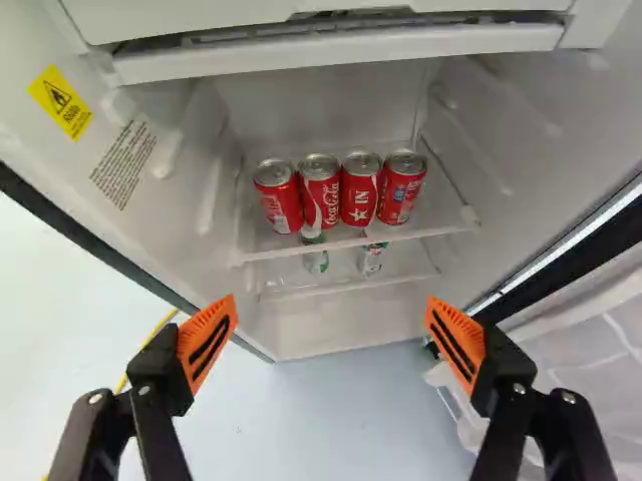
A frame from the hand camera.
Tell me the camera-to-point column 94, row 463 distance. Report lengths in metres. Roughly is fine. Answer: 0.08 metres
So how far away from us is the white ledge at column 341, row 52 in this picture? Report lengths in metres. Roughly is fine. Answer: 0.17 metres
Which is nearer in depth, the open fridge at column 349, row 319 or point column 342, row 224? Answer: point column 342, row 224
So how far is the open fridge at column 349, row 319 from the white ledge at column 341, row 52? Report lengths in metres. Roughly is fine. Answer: 0.61 metres
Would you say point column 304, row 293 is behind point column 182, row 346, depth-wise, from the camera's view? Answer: yep
